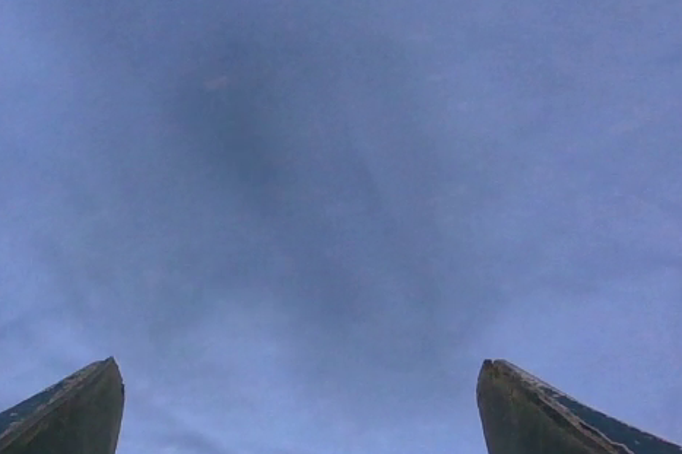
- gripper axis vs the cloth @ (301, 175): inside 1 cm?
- no
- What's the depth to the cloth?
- 16.3 cm
